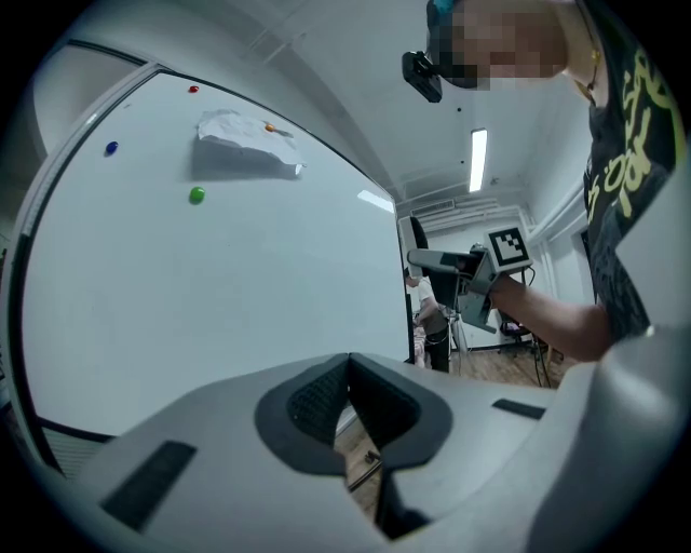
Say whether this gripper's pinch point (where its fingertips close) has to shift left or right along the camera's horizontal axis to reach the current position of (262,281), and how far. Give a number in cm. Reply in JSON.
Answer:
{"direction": "left", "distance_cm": 17.8}

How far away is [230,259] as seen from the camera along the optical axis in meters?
0.273

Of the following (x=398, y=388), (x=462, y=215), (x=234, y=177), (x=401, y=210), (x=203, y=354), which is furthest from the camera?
(x=401, y=210)

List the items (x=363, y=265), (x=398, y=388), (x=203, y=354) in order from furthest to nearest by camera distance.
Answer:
1. (x=363, y=265)
2. (x=203, y=354)
3. (x=398, y=388)

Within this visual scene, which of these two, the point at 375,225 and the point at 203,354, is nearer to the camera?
the point at 203,354

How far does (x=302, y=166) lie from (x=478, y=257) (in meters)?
0.520

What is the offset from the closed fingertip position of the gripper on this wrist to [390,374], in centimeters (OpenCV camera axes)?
(1.6, 0.1, -3.2)

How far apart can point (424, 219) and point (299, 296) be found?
3.877m

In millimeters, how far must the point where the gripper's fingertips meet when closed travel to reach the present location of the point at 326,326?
307

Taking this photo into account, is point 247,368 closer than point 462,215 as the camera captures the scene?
Yes

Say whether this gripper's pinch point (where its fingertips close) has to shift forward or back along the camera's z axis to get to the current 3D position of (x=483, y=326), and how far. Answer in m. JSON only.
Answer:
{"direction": "forward", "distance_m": 0.089}

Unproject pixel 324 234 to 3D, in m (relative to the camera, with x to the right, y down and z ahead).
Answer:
(-0.062, -0.113, 0.459)

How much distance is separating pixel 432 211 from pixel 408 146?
161.2cm

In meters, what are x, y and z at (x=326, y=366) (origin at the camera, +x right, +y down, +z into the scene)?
(-0.012, 0.055, 0.089)

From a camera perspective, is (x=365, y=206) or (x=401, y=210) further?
(x=401, y=210)

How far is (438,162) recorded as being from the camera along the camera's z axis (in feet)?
7.890

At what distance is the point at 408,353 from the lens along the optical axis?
2.238 feet

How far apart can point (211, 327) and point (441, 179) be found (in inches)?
155.18

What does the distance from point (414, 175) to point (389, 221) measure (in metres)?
2.848

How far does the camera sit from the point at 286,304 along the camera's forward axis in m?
0.338

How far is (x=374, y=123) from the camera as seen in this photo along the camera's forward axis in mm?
1852

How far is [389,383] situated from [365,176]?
0.843 metres

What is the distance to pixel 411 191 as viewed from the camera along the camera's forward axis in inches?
127.84

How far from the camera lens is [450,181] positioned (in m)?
2.805

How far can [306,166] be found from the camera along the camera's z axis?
42.1cm

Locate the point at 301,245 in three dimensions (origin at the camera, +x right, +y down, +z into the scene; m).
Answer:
(-0.111, -0.072, 0.397)

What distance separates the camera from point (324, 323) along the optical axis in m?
0.397
